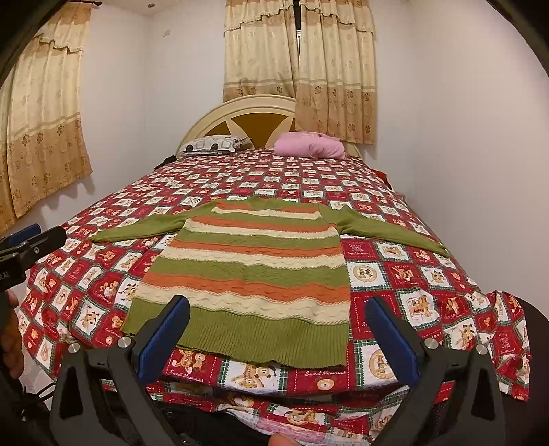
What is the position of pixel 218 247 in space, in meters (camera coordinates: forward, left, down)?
(0.468, 0.135, 0.030)

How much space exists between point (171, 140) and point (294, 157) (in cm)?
155.1

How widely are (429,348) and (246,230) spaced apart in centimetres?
50.7

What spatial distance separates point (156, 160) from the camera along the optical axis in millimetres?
2160

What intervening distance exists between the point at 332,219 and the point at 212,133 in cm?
189.0

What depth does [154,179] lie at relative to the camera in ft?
3.803

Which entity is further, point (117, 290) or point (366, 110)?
point (366, 110)

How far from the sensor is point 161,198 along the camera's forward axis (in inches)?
31.51

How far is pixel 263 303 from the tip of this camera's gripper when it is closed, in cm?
21.9

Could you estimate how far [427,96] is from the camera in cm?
127.8

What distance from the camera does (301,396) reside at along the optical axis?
22.5 cm

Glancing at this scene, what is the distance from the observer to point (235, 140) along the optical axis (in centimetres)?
171.4

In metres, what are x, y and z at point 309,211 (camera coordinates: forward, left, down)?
(0.650, -0.100, -0.072)

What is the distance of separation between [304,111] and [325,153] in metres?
0.624

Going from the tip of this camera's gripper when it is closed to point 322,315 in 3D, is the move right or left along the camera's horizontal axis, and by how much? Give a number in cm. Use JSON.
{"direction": "right", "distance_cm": 7.0}

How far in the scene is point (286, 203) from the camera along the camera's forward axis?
2.331ft

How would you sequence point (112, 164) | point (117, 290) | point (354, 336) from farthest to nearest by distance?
1. point (112, 164)
2. point (117, 290)
3. point (354, 336)

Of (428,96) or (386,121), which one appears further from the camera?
(386,121)

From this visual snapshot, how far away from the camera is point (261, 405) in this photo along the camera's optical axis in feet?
0.730

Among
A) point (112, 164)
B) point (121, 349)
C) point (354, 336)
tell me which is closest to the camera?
point (121, 349)

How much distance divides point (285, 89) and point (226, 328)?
6.904 ft

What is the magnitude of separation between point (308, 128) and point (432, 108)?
1.247m

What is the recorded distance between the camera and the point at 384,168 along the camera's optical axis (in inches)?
76.83

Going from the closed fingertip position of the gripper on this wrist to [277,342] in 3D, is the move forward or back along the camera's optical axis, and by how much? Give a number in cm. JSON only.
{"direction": "forward", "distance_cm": 14.7}

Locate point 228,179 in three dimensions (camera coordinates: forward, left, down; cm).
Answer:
(101.5, 24.6, -27.8)

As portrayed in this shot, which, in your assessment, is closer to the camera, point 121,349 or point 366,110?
point 121,349

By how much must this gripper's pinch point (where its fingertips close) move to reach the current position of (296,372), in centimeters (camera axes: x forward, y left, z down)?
(11.1, -2.5, 15.0)
